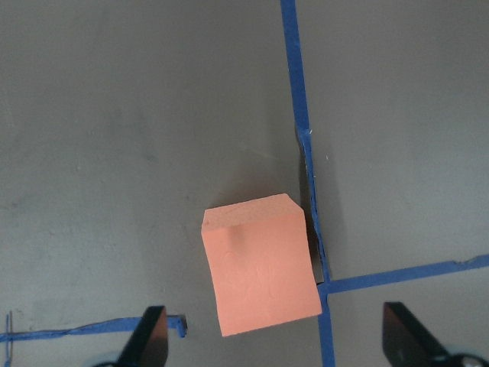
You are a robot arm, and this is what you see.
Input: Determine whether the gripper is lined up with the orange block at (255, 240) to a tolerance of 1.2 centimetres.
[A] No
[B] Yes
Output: A
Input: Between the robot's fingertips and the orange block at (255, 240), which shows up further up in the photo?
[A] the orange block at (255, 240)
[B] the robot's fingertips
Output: A
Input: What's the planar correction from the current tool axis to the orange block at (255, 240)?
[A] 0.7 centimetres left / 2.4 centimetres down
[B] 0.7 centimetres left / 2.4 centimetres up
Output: B
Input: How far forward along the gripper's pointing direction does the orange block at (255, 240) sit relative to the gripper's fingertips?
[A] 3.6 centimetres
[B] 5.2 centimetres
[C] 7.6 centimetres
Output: A
